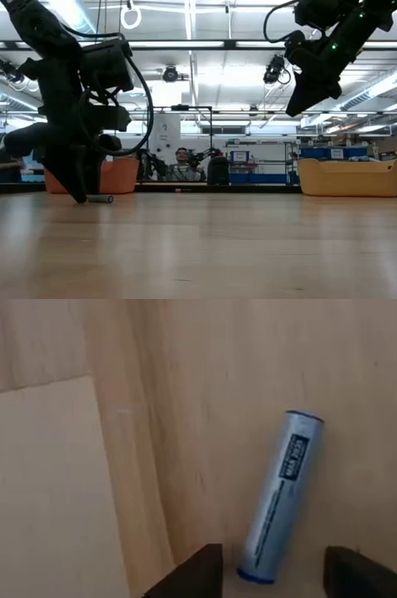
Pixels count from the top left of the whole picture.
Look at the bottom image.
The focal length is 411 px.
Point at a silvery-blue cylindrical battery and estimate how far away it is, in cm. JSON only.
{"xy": [283, 498], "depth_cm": 9.8}
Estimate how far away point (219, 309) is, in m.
0.10
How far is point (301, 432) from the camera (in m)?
0.10
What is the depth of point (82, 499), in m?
0.11
